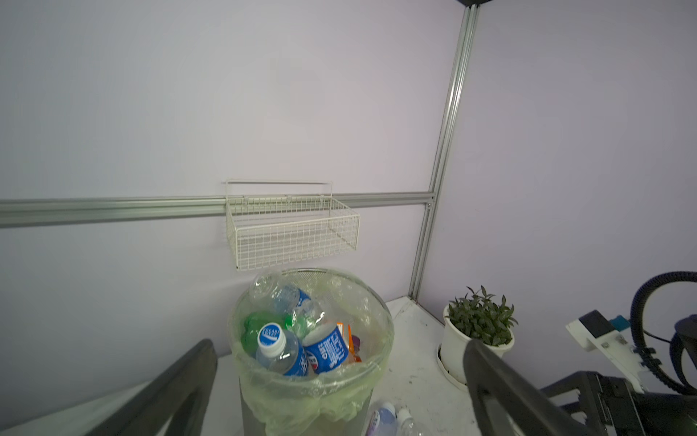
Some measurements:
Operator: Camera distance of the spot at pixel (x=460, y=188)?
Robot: Approx. 83.5 centimeters.
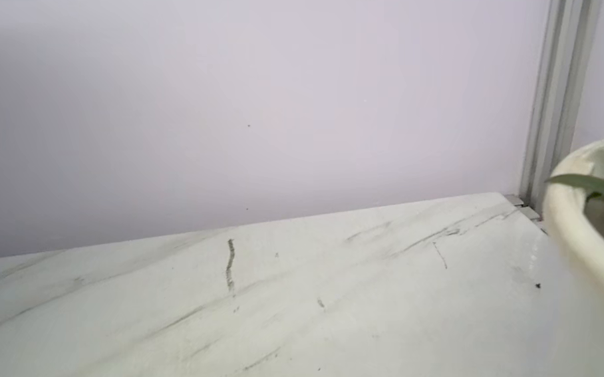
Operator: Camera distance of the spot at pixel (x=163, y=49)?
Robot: Approx. 38.7 centimeters.
